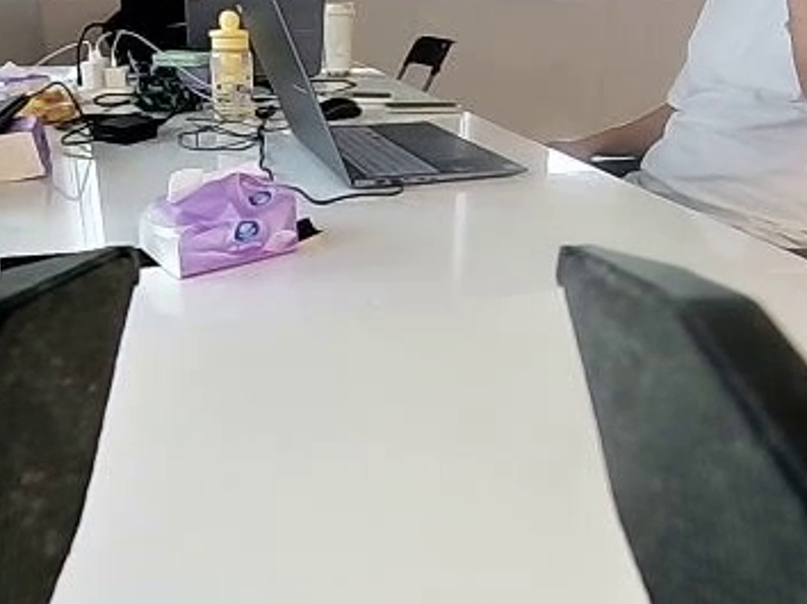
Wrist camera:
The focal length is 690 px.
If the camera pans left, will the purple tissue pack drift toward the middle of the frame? yes
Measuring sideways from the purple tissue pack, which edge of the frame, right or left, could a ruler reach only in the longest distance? right
